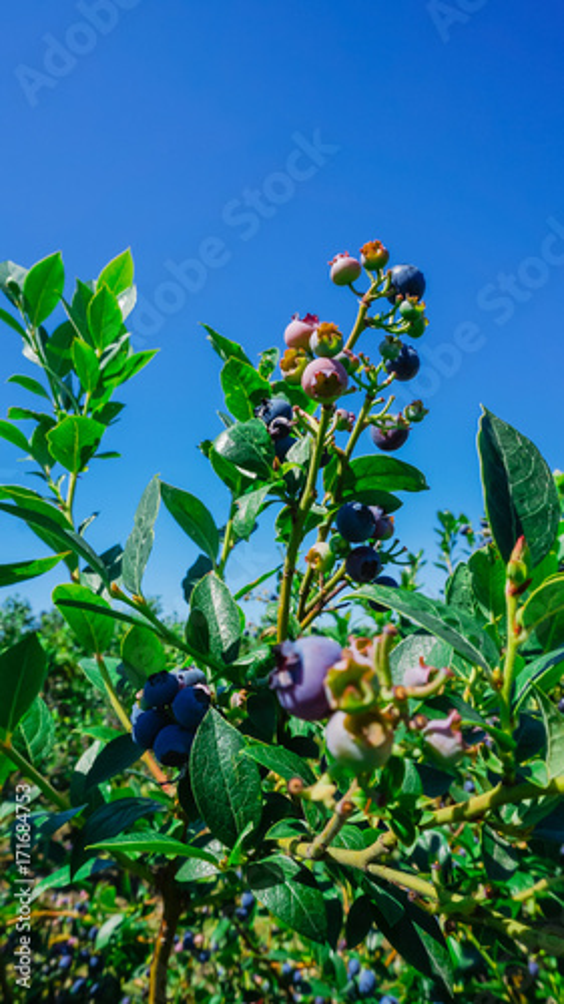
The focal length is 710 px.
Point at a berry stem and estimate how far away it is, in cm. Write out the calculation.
Position in the image: (302, 521)
Endpoints: (277, 639), (328, 404)
Size in pixels = √((328 - 277)² + (639 - 404)²) = 240 px
Real size ≈ 6.6 cm
Depth = focal length × real size / size in pixels = 710 × 6.6 / 240 = 19.5 cm
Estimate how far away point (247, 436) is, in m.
0.207
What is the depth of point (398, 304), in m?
0.216
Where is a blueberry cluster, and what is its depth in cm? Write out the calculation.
Position in the image: (171, 713)
Endpoints: (159, 762), (185, 669)
Size in pixels = √((185 - 159)² + (762 - 669)²) = 97 px
Real size ≈ 2.7 cm
Depth = focal length × real size / size in pixels = 710 × 2.7 / 97 = 19.8 cm
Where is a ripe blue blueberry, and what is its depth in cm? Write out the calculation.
Position in the image: (304, 675)
Endpoints: (300, 717), (310, 635)
Size in pixels = √((310 - 300)² + (717 - 635)²) = 83 px
Real size ≈ 1.5 cm
Depth = focal length × real size / size in pixels = 710 × 1.5 / 83 = 12.8 cm
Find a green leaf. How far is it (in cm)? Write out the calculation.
Position in the image: (516, 488)
Endpoints: (484, 408), (538, 561)
Size in pixels = √((538 - 484)² + (561 - 408)²) = 162 px
Real size ≈ 3.6 cm
Depth = focal length × real size / size in pixels = 710 × 3.6 / 162 = 15.8 cm
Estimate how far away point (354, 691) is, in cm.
10.9
